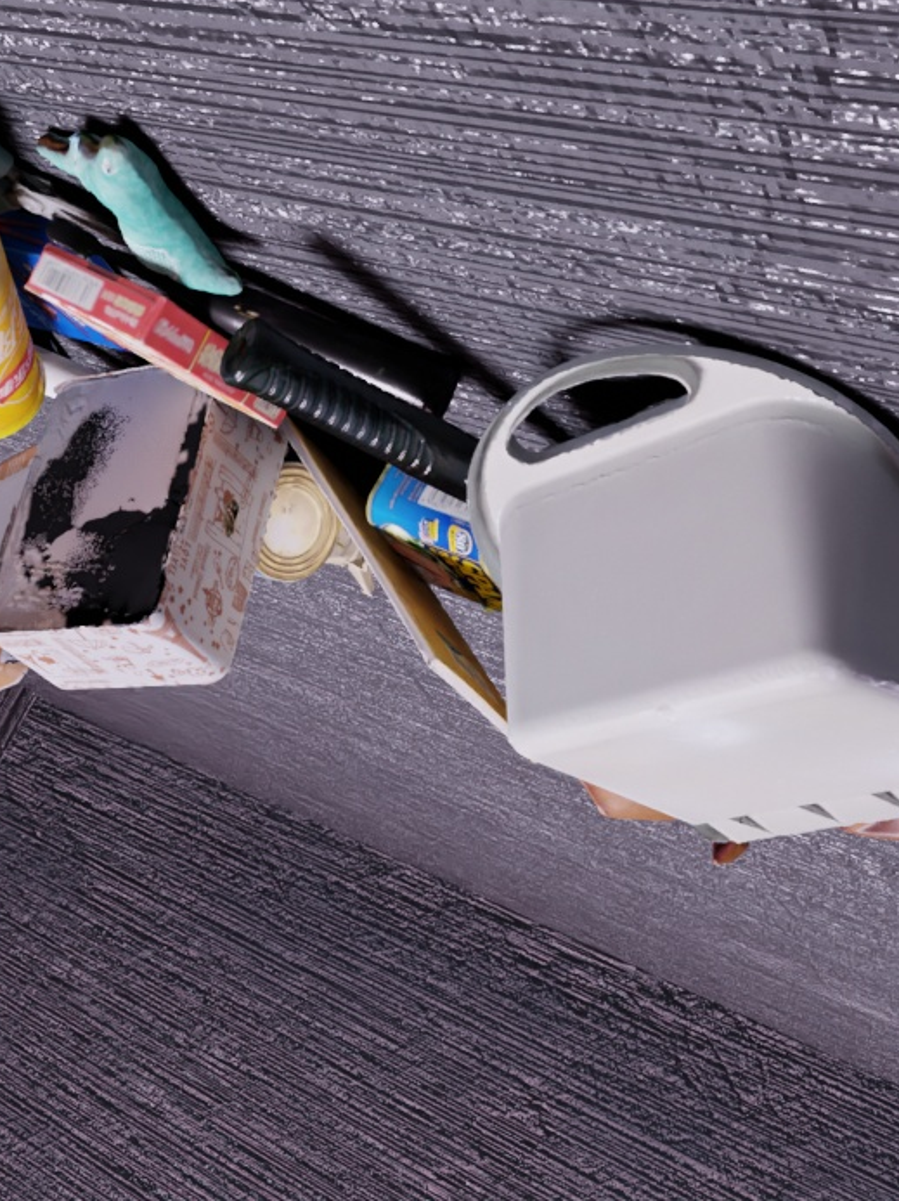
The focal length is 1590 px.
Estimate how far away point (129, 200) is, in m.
0.698
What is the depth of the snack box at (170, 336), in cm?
80.0
